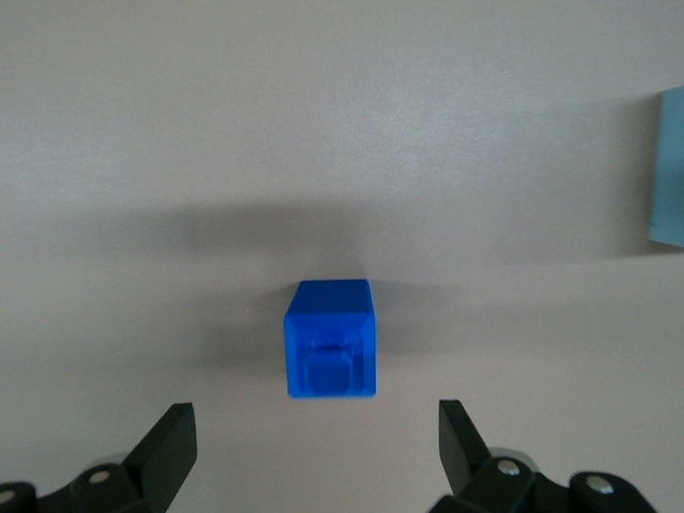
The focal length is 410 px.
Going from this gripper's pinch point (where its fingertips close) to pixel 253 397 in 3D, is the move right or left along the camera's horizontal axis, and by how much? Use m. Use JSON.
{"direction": "left", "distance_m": 0.055}

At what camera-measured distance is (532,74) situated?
245 millimetres

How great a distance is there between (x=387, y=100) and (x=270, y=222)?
104 mm

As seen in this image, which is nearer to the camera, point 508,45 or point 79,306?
point 508,45

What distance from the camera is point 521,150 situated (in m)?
0.253

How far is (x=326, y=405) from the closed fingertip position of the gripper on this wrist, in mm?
142

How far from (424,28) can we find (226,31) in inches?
4.62

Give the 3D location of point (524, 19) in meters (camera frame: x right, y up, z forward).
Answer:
(0.104, 0.139, 0.239)

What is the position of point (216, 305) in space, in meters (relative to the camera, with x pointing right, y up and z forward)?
(-0.087, -0.032, 0.274)

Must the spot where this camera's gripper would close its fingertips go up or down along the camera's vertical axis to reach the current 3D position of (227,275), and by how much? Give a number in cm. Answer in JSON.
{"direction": "up", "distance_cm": 4.1}

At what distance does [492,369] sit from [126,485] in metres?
0.239

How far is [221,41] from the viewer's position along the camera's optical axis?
0.797 feet

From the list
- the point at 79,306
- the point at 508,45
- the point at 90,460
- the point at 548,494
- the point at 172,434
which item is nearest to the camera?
the point at 548,494

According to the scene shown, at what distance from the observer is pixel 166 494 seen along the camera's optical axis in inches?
4.59

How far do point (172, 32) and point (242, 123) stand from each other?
0.215 feet

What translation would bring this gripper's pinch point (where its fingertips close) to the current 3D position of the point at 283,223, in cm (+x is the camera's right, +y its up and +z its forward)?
(-3.0, 7.5, 10.8)

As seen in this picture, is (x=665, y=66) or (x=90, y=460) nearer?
(x=665, y=66)

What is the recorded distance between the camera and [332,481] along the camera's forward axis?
0.981ft

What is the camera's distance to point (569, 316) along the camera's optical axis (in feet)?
0.895

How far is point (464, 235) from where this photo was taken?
263 mm

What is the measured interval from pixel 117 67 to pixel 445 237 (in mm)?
227

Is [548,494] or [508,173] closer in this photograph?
[548,494]

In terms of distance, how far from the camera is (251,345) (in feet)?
0.917

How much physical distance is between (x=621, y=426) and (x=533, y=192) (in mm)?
181

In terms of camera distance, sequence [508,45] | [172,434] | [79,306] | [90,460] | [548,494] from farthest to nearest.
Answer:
[90,460]
[79,306]
[508,45]
[172,434]
[548,494]

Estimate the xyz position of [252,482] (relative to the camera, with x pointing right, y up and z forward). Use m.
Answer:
(-0.069, -0.165, 0.300)

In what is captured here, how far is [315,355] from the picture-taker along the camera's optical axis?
20.4 cm
